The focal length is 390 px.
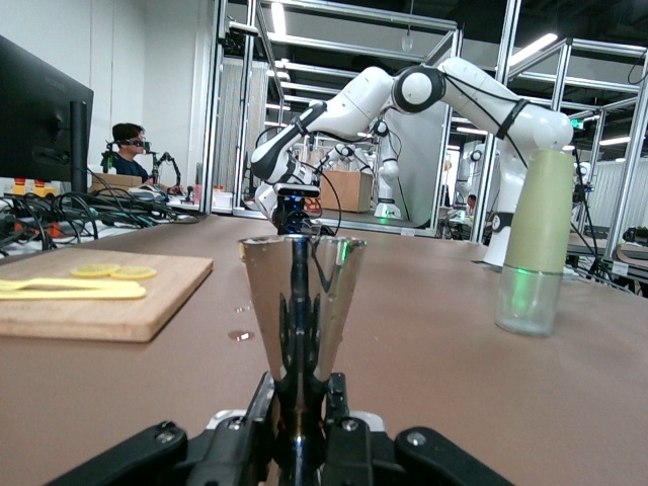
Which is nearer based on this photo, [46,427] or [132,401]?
[46,427]

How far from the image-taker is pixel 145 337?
0.354 metres

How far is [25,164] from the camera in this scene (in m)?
1.011

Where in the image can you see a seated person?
(127, 152)

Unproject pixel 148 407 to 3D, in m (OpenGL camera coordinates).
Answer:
(-0.119, -0.107, -0.259)

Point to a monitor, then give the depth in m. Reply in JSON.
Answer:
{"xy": [42, 111], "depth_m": 1.051}

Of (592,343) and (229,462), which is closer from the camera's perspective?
(229,462)

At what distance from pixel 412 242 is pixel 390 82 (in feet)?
2.269

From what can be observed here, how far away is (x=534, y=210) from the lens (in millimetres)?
494

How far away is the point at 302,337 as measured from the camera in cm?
11.1

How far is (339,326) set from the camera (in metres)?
0.116

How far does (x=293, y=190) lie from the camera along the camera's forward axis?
3.034 ft

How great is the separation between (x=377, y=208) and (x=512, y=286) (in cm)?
260.3

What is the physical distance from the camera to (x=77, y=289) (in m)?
0.420

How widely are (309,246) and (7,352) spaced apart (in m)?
0.335

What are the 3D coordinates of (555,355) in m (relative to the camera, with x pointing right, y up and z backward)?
(0.255, -0.122, -0.436)

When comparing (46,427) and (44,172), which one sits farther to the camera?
(44,172)

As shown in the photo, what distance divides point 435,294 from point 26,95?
1.106m

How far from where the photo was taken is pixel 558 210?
483mm
